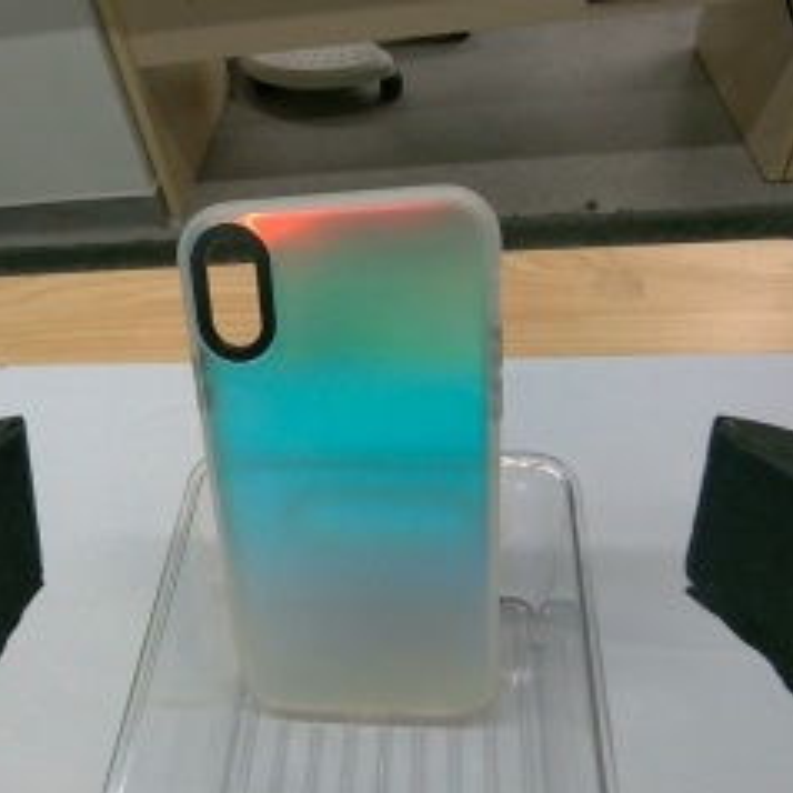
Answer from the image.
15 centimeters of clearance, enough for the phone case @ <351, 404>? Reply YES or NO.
YES
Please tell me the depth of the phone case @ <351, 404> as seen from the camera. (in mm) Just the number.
175
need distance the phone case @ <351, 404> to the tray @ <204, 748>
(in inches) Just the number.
4.7
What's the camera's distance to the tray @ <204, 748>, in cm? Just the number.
21.8
